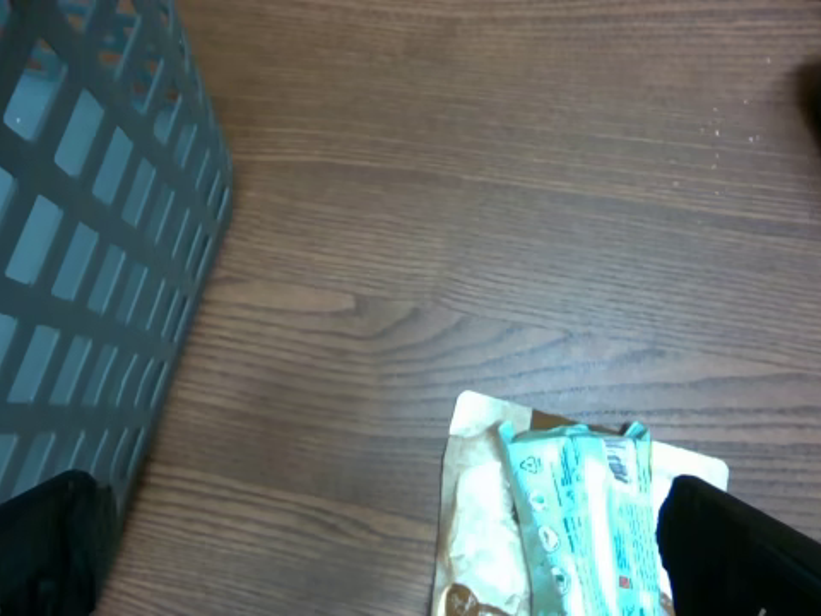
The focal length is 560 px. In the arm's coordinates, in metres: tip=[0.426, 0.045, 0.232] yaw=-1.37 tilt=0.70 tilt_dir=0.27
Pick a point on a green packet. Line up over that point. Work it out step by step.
Green packet: pixel (580, 469)
Going straight down, the gripper lands at: (393, 465)
Offset right in the picture ≈ 0.097 m
Offset up in the picture ≈ 0.000 m
Picture right, in the arm's axes = (cos(yaw), sin(yaw)) = (cos(-1.37), sin(-1.37)) = (0.199, -0.980)
Picture up, in the arm's axes = (-sin(yaw), cos(yaw)) = (0.980, 0.199)
Move = offset right × picture right + offset up × picture up = 0.097 × (0.199, -0.980) + 0.000 × (0.980, 0.199) = (0.019, -0.095) m
Goal = tip + move = (0.426, 0.045) + (0.019, -0.095) = (0.445, -0.050) m
Length of the move = √(0.019² + (-0.095)²) = 0.097 m
Lined up to begin with (within 0.02 m)? 0.097 ≥ 0.02, so no
